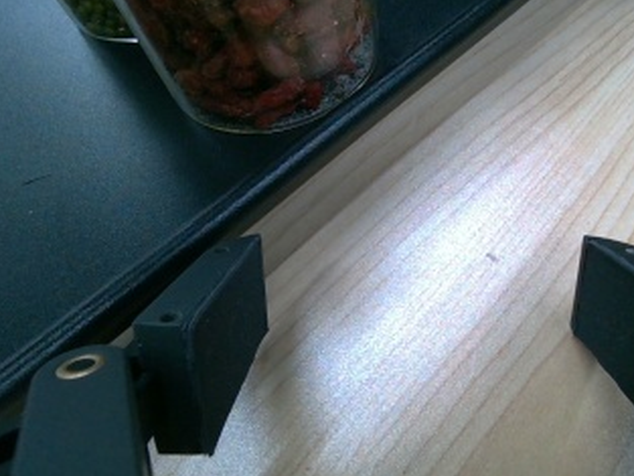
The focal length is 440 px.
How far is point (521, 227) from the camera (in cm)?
11.8
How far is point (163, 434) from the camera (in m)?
0.063
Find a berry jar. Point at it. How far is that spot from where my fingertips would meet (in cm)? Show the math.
Where the fingertips would meet: pixel (418, 264), depth ~ 11.4 cm
Berry jar: pixel (262, 55), depth ~ 10.6 cm
Forward = object depth - fingertip depth = 10.6 - 11.4 = -0.8 cm
Right of the fingertips ~ -3.8 cm
Down from the fingertips ~ -5.1 cm
Straight-line distance = sqrt(forward**2 + right**2 + down**2) = sqrt((-0.8)**2 + (-3.8)**2 + (-5.1)**2) = 6.4 cm
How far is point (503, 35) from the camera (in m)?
0.159
